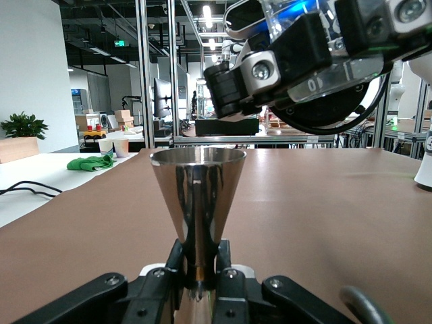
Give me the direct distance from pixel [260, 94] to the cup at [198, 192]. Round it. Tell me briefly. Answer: approx 9 cm
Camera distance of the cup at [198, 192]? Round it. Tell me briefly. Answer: Maybe 12 cm.
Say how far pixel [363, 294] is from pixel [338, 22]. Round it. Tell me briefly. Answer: Best guess: 30 cm.
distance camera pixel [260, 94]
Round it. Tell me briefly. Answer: Its depth is about 17 cm.
